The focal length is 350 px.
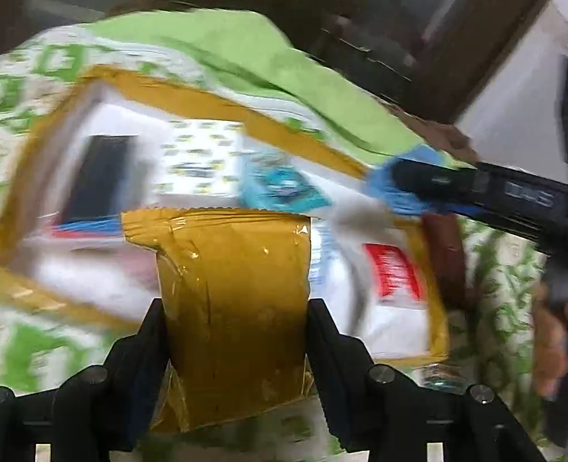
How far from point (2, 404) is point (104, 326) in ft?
0.370

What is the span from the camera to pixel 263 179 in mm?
247

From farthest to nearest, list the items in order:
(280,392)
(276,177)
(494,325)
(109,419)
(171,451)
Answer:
(494,325)
(276,177)
(171,451)
(280,392)
(109,419)

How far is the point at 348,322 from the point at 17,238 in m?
0.225

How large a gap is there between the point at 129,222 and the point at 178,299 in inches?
1.42

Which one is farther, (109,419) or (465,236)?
(465,236)

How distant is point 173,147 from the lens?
8.84 inches

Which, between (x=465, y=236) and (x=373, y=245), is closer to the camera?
(x=373, y=245)

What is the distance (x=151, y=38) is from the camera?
266 mm

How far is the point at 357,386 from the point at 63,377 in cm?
14.3

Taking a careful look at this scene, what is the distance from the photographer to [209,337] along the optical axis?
101mm

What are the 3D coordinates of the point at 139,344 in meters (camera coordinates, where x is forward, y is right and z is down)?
(0.087, -0.039, 0.032)

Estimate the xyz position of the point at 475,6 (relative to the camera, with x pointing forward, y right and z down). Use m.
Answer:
(0.784, 0.619, -0.668)

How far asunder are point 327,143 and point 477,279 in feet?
0.746

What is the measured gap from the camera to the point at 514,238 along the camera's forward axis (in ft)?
1.124

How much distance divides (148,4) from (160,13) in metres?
0.193

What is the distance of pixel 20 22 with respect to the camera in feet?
2.406

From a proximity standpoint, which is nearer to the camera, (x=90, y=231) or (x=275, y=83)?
(x=90, y=231)

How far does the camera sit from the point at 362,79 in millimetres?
1010

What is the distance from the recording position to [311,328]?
4.31 inches

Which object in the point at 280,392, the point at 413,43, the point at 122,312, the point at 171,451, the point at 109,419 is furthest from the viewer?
the point at 413,43

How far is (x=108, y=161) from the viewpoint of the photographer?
183 mm

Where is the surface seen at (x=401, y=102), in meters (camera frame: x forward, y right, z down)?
(1.068, 0.407, -0.423)
